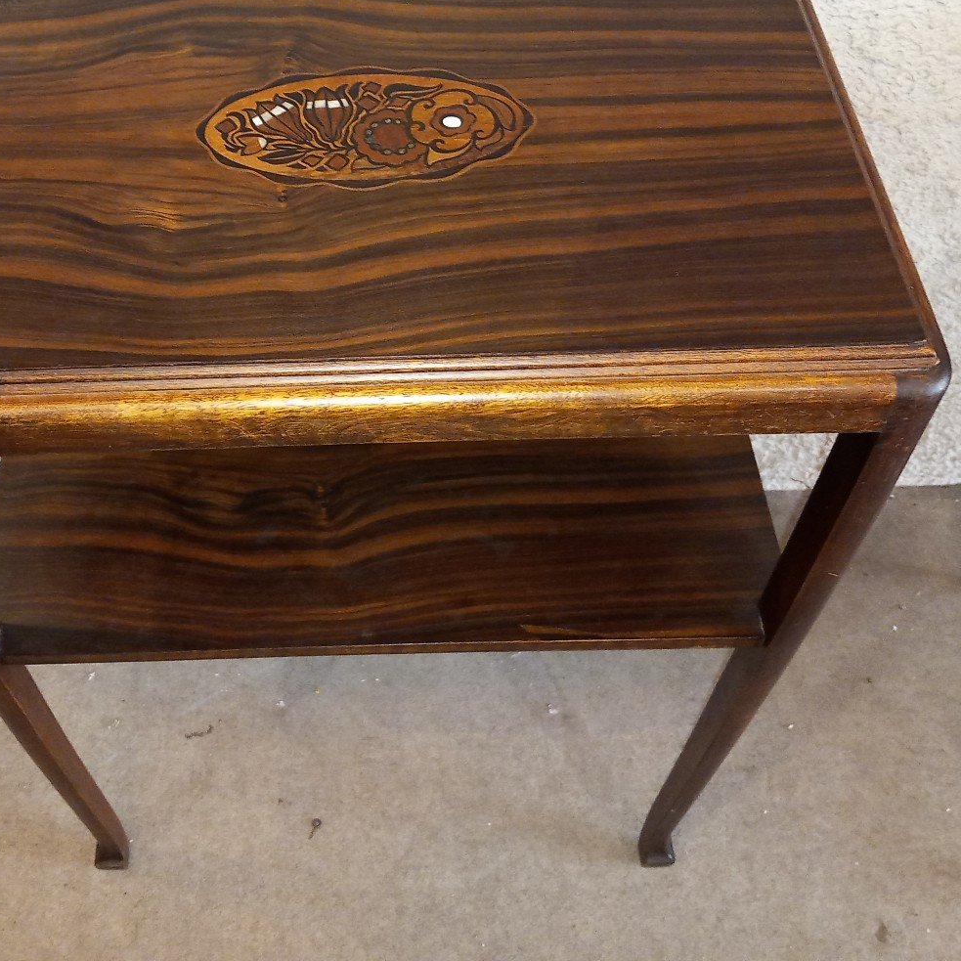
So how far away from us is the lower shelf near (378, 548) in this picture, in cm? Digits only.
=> 139.3
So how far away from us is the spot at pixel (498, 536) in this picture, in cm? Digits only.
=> 140.3
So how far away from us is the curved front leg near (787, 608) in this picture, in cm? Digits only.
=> 127.5
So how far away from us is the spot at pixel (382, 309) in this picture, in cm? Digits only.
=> 112.4
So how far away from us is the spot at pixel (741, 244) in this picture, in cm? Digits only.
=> 114.2
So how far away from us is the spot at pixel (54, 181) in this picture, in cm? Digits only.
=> 120.2
